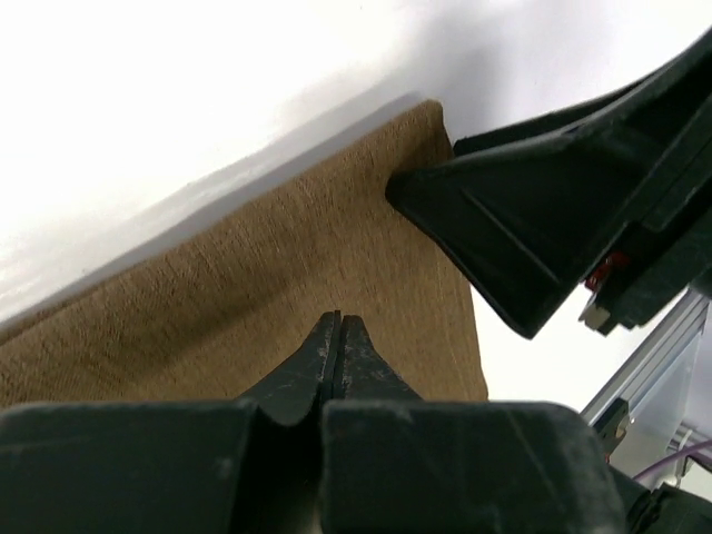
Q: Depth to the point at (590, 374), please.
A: 0.419 meters.
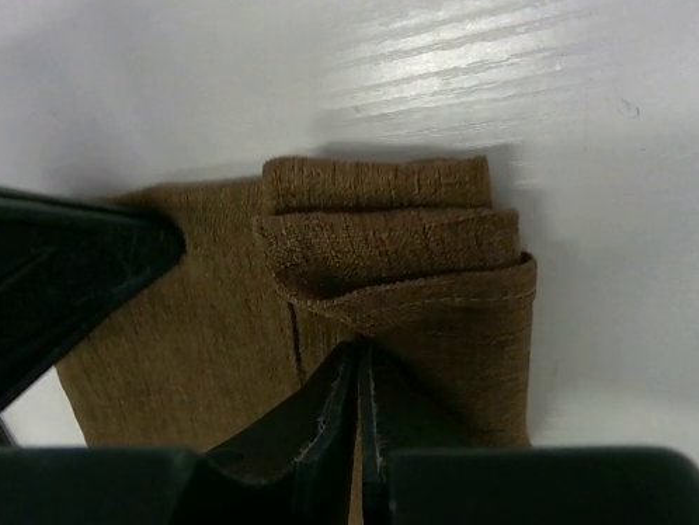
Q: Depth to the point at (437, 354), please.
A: 0.136 meters.
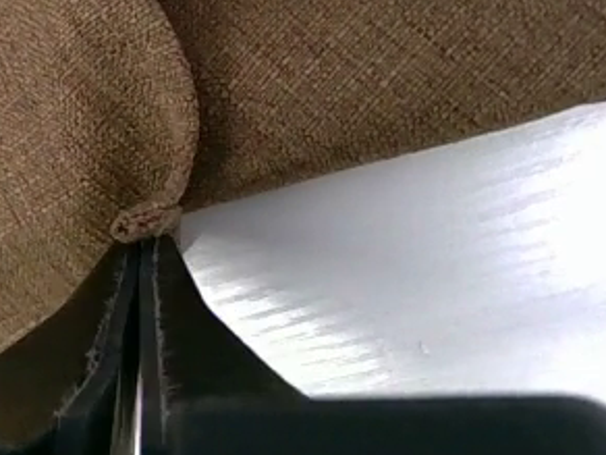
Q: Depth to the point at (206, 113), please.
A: 0.133 meters.
